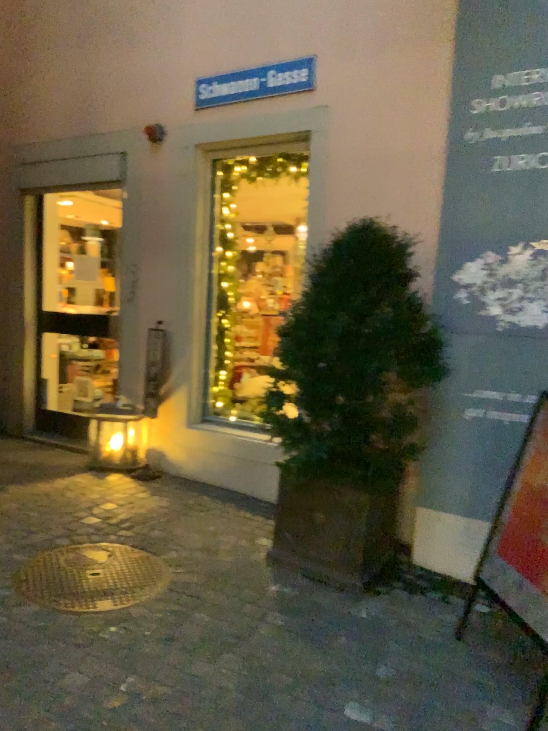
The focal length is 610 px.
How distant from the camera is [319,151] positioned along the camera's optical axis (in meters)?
3.85

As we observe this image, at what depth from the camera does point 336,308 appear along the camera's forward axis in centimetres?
286

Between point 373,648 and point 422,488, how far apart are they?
1.06 metres

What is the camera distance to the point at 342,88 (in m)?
3.74

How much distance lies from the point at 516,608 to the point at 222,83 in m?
3.66

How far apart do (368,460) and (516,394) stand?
36.1 inches

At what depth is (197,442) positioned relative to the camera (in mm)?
4520

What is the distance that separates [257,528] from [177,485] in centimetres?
97

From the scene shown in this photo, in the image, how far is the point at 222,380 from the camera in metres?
4.62

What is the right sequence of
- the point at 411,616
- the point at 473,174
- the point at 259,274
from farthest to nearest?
the point at 259,274, the point at 473,174, the point at 411,616

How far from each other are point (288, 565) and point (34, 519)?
1444 millimetres

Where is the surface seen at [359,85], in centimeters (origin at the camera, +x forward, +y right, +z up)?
(368, 52, 164)

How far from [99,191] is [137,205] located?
1.06 ft

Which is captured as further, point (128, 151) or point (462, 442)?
point (128, 151)

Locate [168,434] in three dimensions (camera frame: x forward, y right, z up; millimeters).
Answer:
(4617, -791, -580)

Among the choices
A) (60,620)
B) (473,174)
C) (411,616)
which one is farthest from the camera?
(473,174)

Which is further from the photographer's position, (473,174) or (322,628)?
(473,174)

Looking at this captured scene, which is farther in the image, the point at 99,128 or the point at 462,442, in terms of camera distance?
the point at 99,128

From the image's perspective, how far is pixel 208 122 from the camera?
14.0 feet

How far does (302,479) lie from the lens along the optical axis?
305 centimetres

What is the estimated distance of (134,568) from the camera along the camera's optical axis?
2.94m

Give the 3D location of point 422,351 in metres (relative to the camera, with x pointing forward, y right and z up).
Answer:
(2.99, 0.73, 0.03)

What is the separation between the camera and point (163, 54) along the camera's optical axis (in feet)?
14.5
